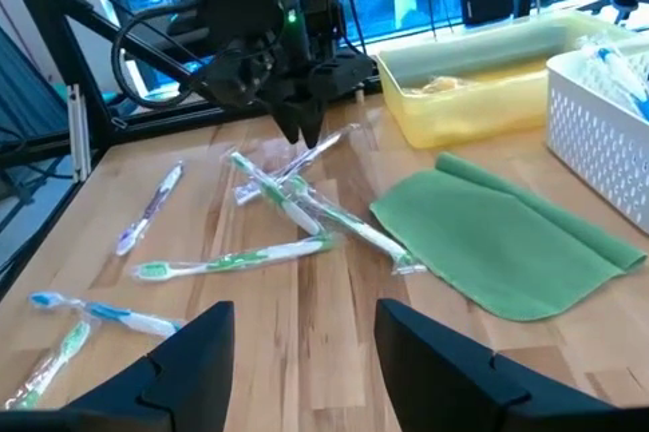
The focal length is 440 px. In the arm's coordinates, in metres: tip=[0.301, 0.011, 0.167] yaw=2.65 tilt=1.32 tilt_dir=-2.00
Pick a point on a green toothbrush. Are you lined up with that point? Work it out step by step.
Green toothbrush: pixel (406, 265)
Where the gripper would land, going straight down: below the picture
Gap right in the picture ≈ 0.062 m
Gap up in the picture ≈ 0.202 m
Picture right, in the arm's axes = (cos(yaw), sin(yaw)) = (cos(2.65), sin(2.65)) = (-0.882, 0.472)
Picture up, in the arm's axes = (-sin(yaw), cos(yaw)) = (-0.472, -0.882)
Move = gap right · picture right + gap up · picture up = 0.062 · (-0.882, 0.472) + 0.202 · (-0.472, -0.882) = (-0.150, -0.149) m
Target = tip + move = (0.301, 0.011) + (-0.150, -0.149) = (0.151, -0.138) m
Distance to move = √((-0.150)² + (-0.149)²) = 0.211 m
Lined up (within 0.02 m)? 0.211 ≥ 0.02, so no
